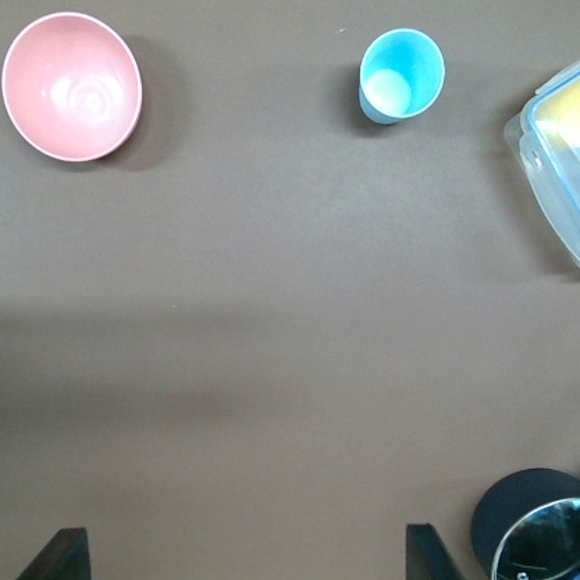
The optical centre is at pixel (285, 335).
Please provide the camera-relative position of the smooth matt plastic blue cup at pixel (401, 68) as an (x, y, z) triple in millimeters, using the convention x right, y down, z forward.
119, -275, 550

